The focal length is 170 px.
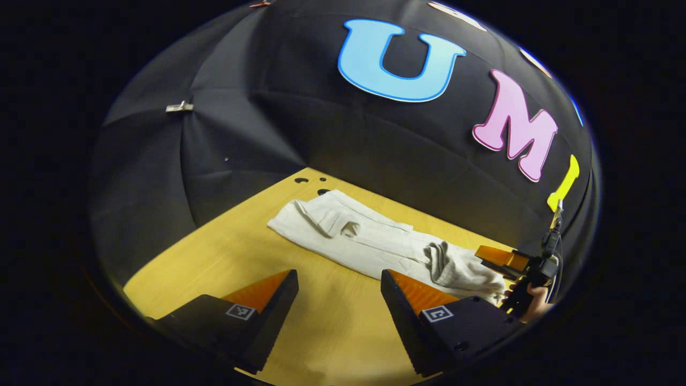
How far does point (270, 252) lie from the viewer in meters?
0.257

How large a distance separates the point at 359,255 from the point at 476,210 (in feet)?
1.550

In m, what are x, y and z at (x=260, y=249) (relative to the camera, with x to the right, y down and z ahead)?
(-0.140, 0.101, 0.254)

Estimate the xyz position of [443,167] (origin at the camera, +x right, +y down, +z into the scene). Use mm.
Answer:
(290, -96, 428)

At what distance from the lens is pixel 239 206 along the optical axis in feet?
1.101

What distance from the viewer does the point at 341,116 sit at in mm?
428

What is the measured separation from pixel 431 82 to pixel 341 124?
28.3 centimetres

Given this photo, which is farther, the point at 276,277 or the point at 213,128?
the point at 213,128

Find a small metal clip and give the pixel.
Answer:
(179, 107)

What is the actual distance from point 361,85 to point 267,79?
1.011ft

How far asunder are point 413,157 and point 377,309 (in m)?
0.427

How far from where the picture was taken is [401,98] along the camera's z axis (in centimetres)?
33.8

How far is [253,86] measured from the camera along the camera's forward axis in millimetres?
393

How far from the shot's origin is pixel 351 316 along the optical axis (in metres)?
0.190

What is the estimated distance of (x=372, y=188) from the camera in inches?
22.65

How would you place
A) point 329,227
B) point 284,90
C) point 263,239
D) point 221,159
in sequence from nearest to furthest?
point 263,239
point 329,227
point 284,90
point 221,159

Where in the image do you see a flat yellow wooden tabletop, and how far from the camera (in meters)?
[225,252], 0.220 meters

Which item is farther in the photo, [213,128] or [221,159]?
[221,159]

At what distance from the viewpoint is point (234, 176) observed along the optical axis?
0.541 meters
